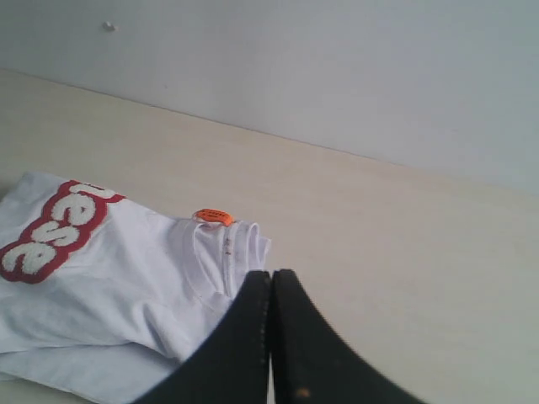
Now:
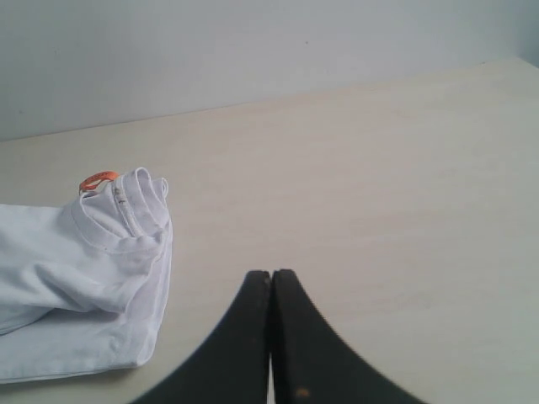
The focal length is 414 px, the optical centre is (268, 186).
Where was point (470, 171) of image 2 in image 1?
out of view
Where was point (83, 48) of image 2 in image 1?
[241, 56]
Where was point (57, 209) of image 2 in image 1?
[170, 221]
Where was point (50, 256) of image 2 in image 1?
[155, 286]
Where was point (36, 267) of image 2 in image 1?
[144, 306]
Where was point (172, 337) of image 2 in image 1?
out of view
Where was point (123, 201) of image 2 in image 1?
[229, 253]
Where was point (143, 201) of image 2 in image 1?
[246, 261]
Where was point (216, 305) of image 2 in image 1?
out of view
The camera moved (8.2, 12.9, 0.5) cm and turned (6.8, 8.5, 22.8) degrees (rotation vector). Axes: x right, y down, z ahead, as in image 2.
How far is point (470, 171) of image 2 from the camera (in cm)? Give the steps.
In image 1: out of view, so can't triangulate
Depth by eye: about 44.0 cm
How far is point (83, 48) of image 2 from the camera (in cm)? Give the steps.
In image 1: (241, 56)
Lens distortion: small
With the camera's turn undone = (241, 56) rotated by (-6.8, -8.5, -22.8) degrees = (142, 137)
Shift in y = 137 - 48 = 89 px
Pixels from centre = 137 - 186 = -49 px
Depth = (focal length * move down - pixels from centre * move ahead) / shift = (414 * 12.9 - (-49) * 0.5) / 89 = (5340.6 - (-24.5)) / 89 = 5365.1 / 89 = 60.3 cm
